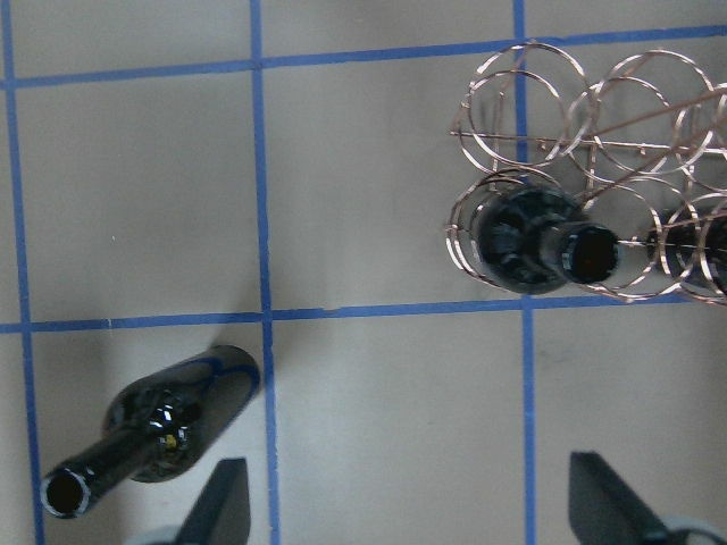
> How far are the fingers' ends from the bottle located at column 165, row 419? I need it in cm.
approximately 23.0 cm
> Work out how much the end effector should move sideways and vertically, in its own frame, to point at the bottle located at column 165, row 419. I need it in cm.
left: 14.2 cm; down: 5.2 cm
